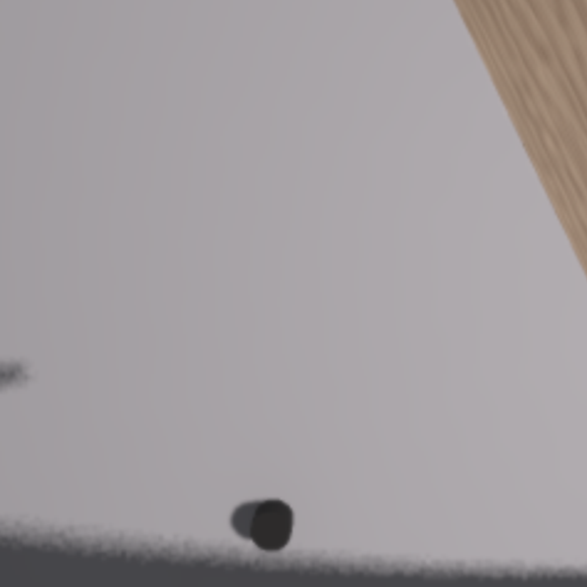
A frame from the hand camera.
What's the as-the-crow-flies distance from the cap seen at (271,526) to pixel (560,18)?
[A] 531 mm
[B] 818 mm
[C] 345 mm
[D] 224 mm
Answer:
[B] 818 mm
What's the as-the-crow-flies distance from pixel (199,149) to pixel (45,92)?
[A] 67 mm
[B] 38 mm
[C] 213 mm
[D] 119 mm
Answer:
[A] 67 mm
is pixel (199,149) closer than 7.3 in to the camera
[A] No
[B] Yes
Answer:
[A] No
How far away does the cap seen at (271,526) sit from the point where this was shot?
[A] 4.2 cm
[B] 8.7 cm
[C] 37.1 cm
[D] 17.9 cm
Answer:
[C] 37.1 cm
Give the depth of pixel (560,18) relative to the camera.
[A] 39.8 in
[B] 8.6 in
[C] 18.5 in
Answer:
[A] 39.8 in
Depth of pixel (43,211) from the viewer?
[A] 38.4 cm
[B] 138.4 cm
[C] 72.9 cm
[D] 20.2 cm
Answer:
[A] 38.4 cm
